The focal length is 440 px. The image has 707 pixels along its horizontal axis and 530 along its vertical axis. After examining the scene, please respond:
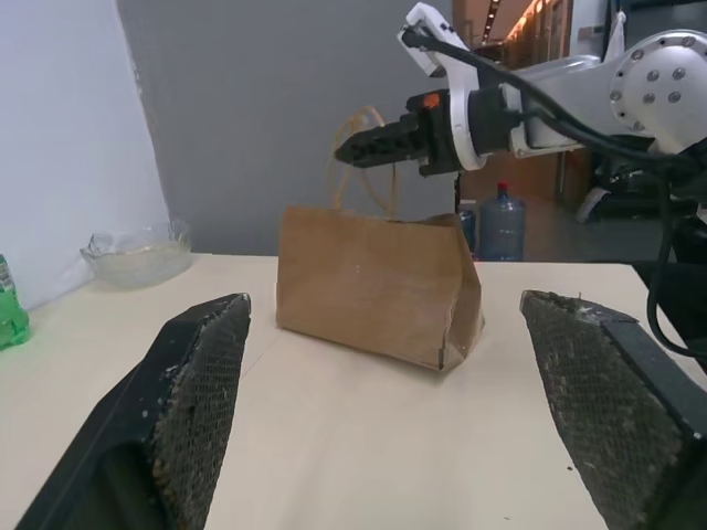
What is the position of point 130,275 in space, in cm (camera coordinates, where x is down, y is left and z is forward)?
(0.9, 33.7, 64.9)

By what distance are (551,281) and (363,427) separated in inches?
12.38

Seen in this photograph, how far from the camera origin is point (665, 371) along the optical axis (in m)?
0.064

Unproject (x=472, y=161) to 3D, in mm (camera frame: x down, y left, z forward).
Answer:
(-75, -80, 302)

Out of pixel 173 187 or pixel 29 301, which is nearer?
pixel 29 301

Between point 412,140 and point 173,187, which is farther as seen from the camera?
point 173,187

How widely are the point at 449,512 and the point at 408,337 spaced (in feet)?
0.514

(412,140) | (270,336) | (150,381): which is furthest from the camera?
(270,336)

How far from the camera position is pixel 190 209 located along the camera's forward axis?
0.822 m

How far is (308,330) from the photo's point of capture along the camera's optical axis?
0.462 m

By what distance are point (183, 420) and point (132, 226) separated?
0.794 metres

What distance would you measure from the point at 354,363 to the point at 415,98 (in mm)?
238

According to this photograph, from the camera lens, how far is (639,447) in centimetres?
6.4

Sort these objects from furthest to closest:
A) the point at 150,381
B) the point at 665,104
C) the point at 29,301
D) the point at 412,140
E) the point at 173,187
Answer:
the point at 173,187, the point at 29,301, the point at 412,140, the point at 665,104, the point at 150,381

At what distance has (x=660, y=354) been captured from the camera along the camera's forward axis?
0.221 feet

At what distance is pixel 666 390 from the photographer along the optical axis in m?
0.061

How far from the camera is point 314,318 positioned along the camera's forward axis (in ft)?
1.501

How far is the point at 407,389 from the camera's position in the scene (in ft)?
1.214

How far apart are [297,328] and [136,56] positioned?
1.929 ft

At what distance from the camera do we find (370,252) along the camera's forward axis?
1.384 ft

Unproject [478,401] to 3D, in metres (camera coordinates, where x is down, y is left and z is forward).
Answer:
(0.105, -0.097, 0.348)

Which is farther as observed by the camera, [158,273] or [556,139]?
[158,273]
